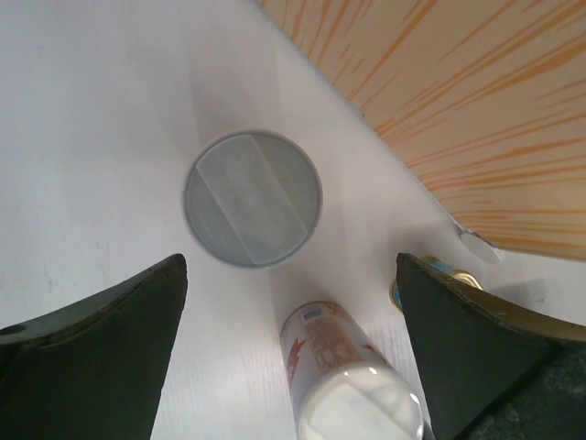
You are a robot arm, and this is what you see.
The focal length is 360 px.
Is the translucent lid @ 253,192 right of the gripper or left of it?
Left.
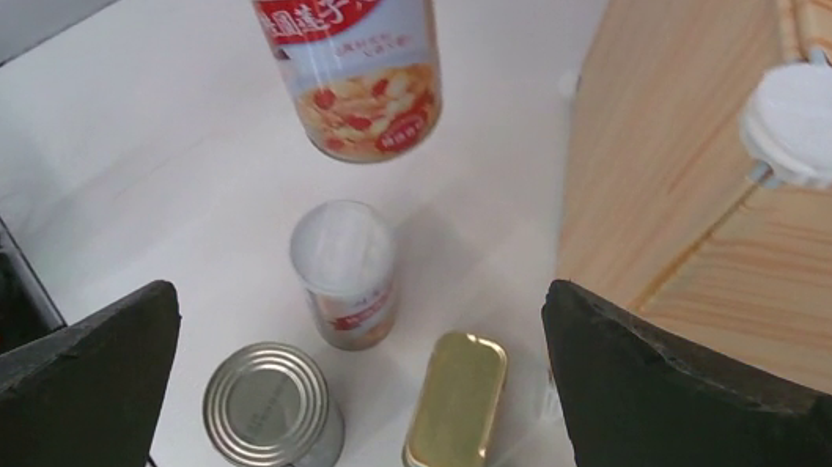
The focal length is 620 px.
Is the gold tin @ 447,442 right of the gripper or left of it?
Right.
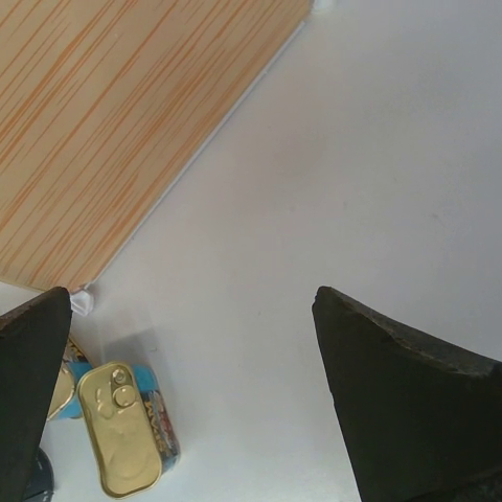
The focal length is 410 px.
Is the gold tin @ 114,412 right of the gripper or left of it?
Left.
